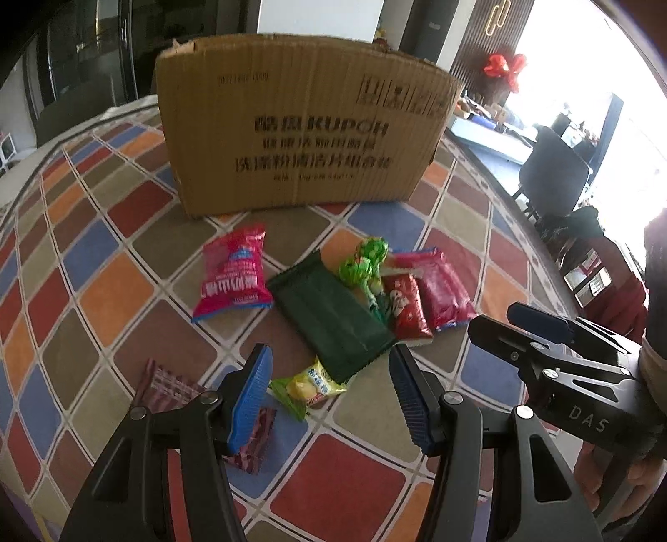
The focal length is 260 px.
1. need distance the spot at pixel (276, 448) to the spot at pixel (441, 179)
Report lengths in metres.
0.361 m
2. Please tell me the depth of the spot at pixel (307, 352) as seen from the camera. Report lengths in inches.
6.6 in
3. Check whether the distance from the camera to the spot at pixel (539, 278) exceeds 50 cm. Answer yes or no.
No
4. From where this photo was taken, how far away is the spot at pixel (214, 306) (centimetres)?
15.3 cm
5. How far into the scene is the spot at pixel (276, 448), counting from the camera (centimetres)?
13.1 cm
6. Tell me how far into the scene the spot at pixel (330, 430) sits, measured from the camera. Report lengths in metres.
0.143 m
